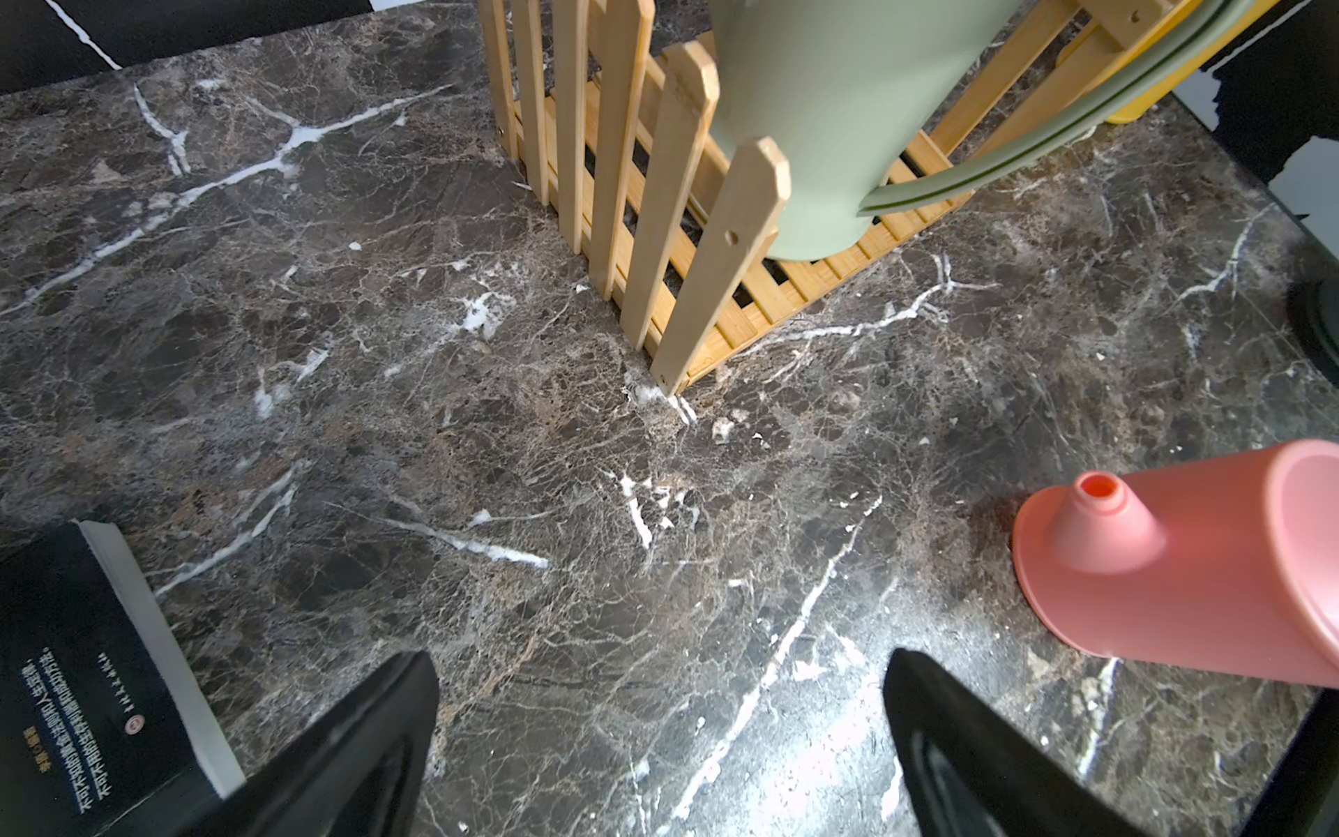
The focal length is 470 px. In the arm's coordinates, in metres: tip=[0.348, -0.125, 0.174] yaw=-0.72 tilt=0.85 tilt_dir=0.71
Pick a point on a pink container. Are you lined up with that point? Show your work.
Pink container: pixel (1194, 558)
Going straight down, the gripper lands at: (611, 628)
Gap right in the picture ≈ 0.248 m
Gap up in the picture ≈ 0.027 m
Picture right, in the arm's axes = (cos(yaw), sin(yaw)) = (cos(-0.72), sin(-0.72)) = (0.752, -0.659)
Picture up, in the arm's axes = (-sin(yaw), cos(yaw)) = (0.659, 0.752)
Move = gap right · picture right + gap up · picture up = 0.248 · (0.752, -0.659) + 0.027 · (0.659, 0.752) = (0.204, -0.143) m
New position = tip + move = (0.348, -0.125) + (0.204, -0.143) = (0.552, -0.268) m
Length of the move = √(0.204² + (-0.143)²) = 0.249 m
Lined up (within 0.02 m)? 0.249 ≥ 0.02, so no
